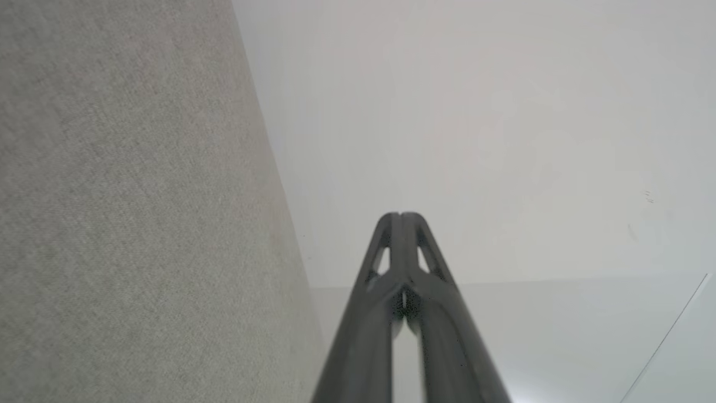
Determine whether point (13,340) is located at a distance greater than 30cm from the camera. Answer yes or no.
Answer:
no
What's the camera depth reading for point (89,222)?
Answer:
18cm from the camera.
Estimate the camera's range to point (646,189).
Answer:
I'd say 56cm.
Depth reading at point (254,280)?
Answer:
Maybe 37cm.
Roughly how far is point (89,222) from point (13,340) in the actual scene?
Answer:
Roughly 5cm in a straight line.
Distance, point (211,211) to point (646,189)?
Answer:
My estimate is 64cm.
